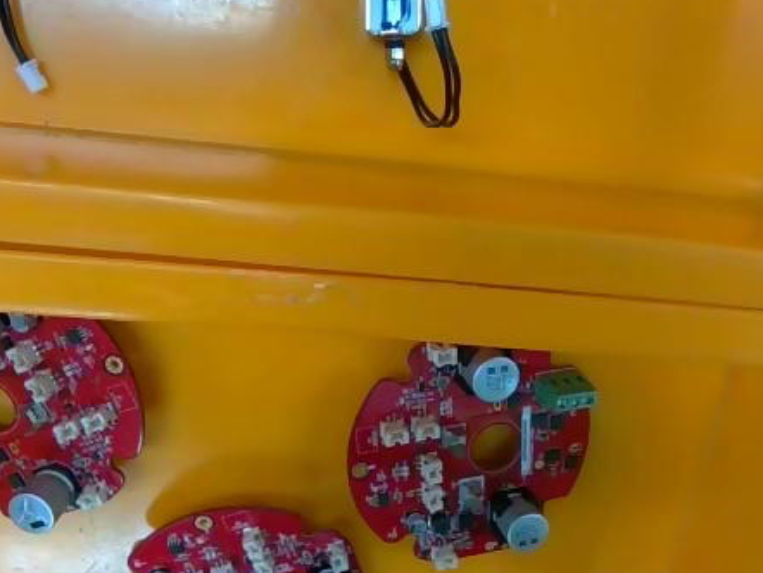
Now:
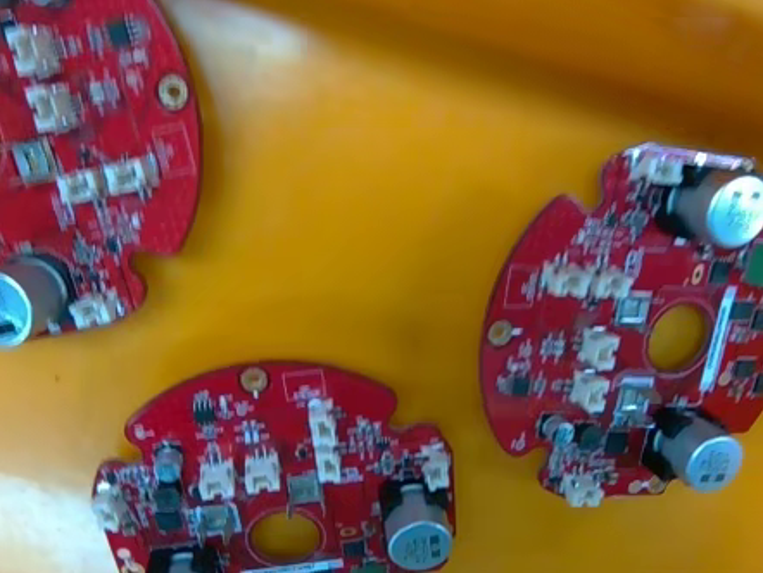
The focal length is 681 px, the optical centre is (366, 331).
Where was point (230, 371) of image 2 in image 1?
[187, 519]
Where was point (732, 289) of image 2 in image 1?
[528, 407]
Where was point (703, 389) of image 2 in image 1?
[524, 474]
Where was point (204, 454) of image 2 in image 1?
[183, 570]
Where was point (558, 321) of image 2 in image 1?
[399, 456]
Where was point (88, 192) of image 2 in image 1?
[73, 435]
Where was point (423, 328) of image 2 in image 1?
[317, 464]
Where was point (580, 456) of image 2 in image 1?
[439, 535]
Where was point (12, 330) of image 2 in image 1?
[43, 524]
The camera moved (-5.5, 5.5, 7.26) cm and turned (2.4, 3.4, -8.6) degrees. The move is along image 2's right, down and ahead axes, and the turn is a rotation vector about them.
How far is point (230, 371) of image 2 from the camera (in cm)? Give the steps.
Match in image 1: (187, 519)
Lens distortion: small
Corrected for the turn = (187, 519) rotated by (-2.4, -3.4, 8.6) degrees = (111, 521)
Parallax in y = 521 - 371 = 150 px
Pixels from centre = 521 - 331 = 190 px
Depth = (focal length × move down - pixels from centre × move ahead) / parallax = (681 × 5.5 - 190 × 7.26) / 150 = (3745.5 - 1379.4) / 150 = 2366.1 / 150 = 15.8 cm
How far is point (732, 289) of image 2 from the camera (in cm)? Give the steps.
Match in image 1: (528, 407)
Lens distortion: small
Corrected for the turn = (528, 407) rotated by (-2.4, -3.4, 8.6) degrees = (472, 455)
Parallax in x = 472 - 732 = -260 px
Pixels from centre = 472 - 366 = 106 px
Depth = (focal length × move right - pixels from centre × move ahead) / parallax = (681 × (-5.5) - 106 × 7.26) / (-260) = (-3745.5 - 769.56) / (-260) = -4515.06 / (-260) = 17.4 cm
